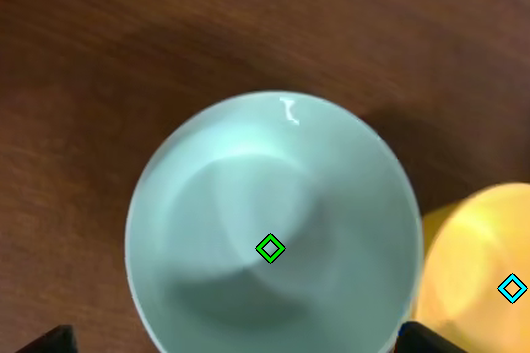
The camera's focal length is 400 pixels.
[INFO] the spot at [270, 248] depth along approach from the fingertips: 9.8 centimetres
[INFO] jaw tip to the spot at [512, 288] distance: 20.8 centimetres
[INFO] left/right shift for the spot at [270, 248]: right by 1.5 centimetres
